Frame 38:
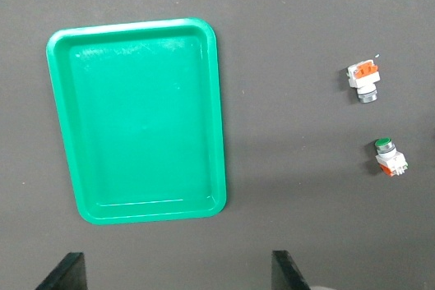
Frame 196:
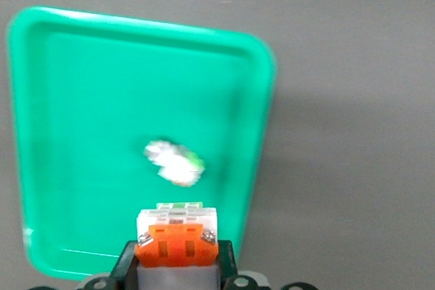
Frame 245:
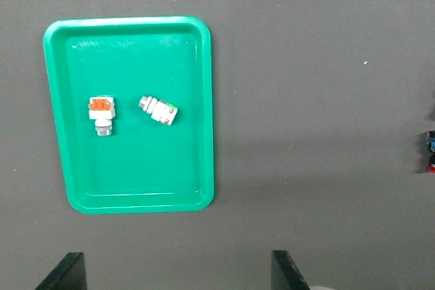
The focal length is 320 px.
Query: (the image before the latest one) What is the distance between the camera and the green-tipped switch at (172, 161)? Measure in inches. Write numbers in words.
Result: Fourteen inches
